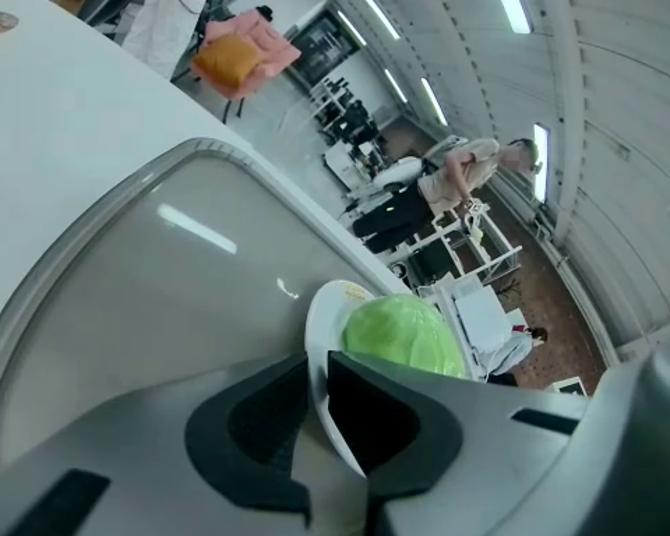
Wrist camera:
camera-to-point (325, 55) minus camera-to-point (437, 274)? I need it in cm. A rough figure will do.
77 centimeters
Pick the farther one: the tray at (138, 293) or point (378, 117).
point (378, 117)
distance from the tray at (138, 293) to point (277, 159)? I need it in cm. A rough figure will do.
228 centimeters
Report the depth value at point (277, 159). I need it in cm. A rough figure will do.
198 centimeters
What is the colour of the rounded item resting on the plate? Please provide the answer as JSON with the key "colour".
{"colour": "green"}
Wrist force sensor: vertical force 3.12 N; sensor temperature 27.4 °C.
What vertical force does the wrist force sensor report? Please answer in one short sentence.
The wrist force sensor reports a vertical force of 3.12 N.
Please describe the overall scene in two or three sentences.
A gripper is positioned over a large grey tray on a white surface, beside a plate holding a rounded, cabbage-like item. In the background, a person stands near white furniture and equipment, and another person is visible farther to the right. The room has pale panelled walls, and a chair with a cushion stands near the top of the view.
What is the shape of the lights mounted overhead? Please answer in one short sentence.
The overhead lights are long and narrow.
